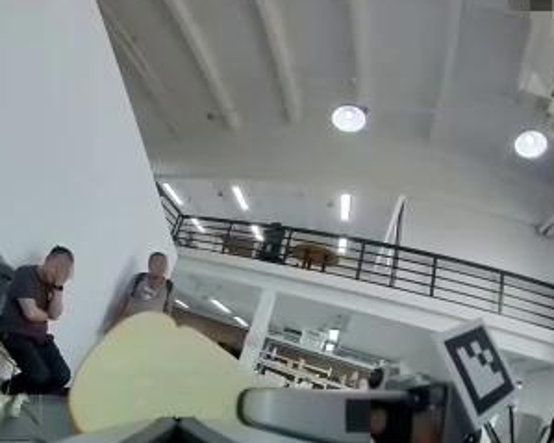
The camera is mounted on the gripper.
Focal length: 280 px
Question: Estimate the camera's range to the spot at pixel column 138, row 366. Measure in meters.
Answer: 0.14 m.

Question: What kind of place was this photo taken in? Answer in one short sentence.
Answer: It was taken inside a large white building with a high ceiling and an upper level.

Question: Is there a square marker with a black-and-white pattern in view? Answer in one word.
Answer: Yes

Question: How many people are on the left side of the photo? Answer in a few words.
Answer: Two people.

